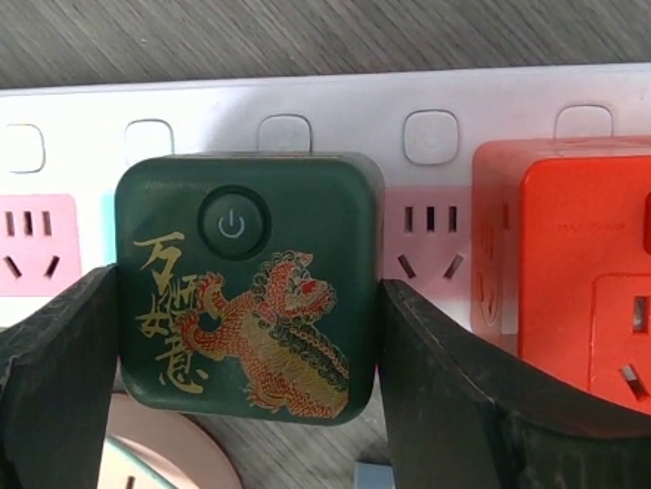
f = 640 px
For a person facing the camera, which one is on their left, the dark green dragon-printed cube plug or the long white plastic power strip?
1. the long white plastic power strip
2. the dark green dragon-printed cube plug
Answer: 2. the dark green dragon-printed cube plug
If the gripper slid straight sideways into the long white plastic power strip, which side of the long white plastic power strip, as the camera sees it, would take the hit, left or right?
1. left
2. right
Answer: 2. right
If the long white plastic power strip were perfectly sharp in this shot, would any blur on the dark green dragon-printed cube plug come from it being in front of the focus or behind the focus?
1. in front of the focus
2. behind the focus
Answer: 1. in front of the focus
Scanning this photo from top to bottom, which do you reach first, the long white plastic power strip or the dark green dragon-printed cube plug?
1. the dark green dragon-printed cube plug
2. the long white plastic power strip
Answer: 2. the long white plastic power strip
